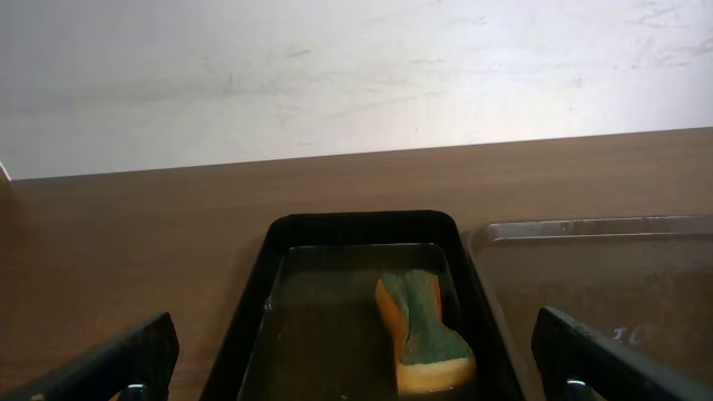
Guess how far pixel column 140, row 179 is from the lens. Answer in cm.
58.2 cm
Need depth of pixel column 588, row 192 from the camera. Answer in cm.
47.7 cm
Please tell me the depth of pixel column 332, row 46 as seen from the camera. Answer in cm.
54.1 cm
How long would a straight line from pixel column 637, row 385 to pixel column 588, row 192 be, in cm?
49.2 cm
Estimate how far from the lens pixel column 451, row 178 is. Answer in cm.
52.9 cm
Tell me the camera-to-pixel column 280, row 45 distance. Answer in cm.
53.5 cm
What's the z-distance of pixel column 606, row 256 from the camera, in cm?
36.2 cm
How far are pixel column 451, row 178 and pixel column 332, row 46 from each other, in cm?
26.6 cm
